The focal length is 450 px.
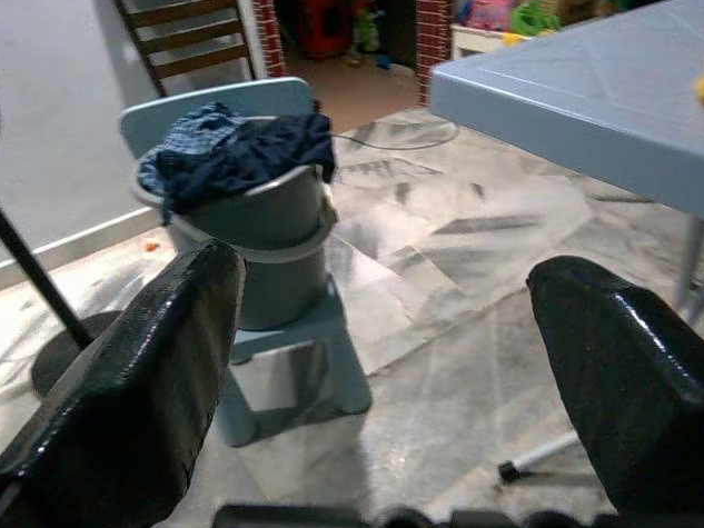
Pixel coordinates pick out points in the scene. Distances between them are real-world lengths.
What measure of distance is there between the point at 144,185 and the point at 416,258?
886mm

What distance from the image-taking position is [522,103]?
0.379m

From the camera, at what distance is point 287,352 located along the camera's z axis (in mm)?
1167

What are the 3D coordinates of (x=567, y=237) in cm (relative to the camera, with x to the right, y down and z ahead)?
(68.5, -8.5, 141.5)

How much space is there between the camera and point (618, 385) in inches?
2.80

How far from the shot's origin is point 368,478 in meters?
0.890

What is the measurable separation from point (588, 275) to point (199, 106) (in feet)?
2.965

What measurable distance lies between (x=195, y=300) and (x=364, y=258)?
4.496 feet

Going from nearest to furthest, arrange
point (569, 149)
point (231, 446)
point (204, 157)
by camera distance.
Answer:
point (569, 149) → point (204, 157) → point (231, 446)

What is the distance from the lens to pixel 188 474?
74mm

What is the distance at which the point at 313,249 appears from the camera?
0.750m

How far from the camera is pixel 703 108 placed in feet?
1.067

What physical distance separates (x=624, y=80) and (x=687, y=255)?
417 millimetres

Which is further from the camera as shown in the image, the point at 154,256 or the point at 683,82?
the point at 154,256

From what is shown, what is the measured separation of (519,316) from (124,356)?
1219 mm

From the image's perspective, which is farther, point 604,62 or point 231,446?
point 231,446

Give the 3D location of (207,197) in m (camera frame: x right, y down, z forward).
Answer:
(-0.198, -0.092, 0.614)

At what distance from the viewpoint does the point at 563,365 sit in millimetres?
90

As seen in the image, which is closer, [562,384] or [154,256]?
[562,384]

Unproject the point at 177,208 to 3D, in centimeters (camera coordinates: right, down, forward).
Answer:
(-23.4, -7.5, 60.1)

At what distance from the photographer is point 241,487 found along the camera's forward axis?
903 mm

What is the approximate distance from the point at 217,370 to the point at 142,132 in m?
0.906

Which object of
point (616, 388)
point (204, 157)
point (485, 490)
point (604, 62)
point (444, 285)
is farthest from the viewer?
point (444, 285)
